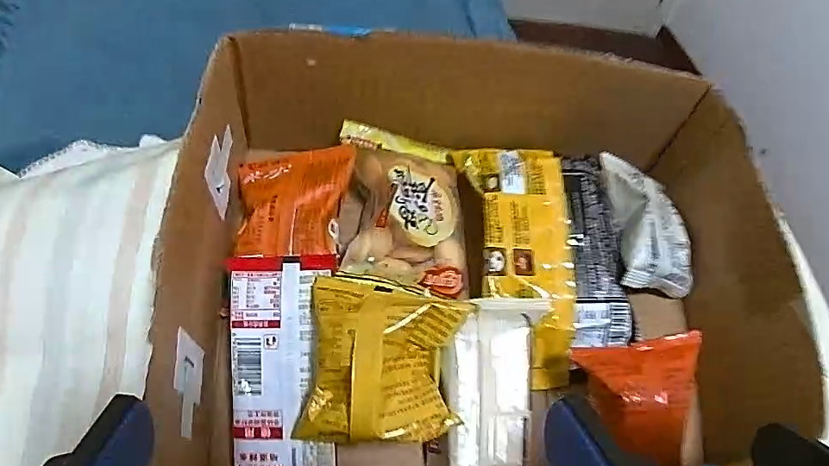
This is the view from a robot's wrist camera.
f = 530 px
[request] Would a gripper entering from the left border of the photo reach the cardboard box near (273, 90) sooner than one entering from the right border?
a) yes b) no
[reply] a)
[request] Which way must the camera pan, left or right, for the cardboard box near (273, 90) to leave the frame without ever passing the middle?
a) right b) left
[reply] a)
